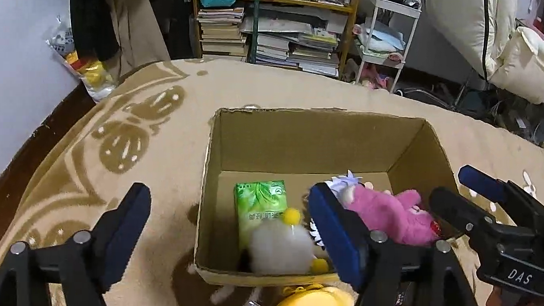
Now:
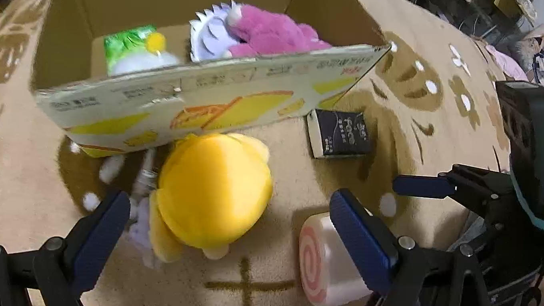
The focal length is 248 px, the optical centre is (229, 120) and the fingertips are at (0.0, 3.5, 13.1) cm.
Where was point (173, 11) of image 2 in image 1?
[295, 168]
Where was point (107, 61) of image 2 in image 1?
[239, 209]
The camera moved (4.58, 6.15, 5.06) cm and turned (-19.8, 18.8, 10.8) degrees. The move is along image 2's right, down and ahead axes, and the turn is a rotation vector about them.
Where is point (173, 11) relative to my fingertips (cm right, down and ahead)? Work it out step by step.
Same point in image 1: (295, 168)
Lens distortion: too large to triangulate
Depth ≈ 24.1 cm
Right of the camera ≈ -6.1 cm
Down from the camera ≈ -11.7 cm
From the fingertips = (right, down, depth) − fingertips = (-6.1, -11.7, 24.1) − (0.0, 3.5, 13.1) = (-6.1, -15.2, 11.0) cm
Between the fingers? no
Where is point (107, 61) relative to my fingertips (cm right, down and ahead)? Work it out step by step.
Same point in image 1: (239, 209)
Lens distortion: too large to triangulate
Depth ≈ 19.3 cm
Right of the camera ≈ -10.7 cm
Down from the camera ≈ -5.2 cm
From the fingertips = (right, down, depth) − fingertips = (-10.7, -5.2, 19.3) − (0.0, 3.5, 13.1) = (-10.7, -8.7, 6.2) cm
Between the fingers? no
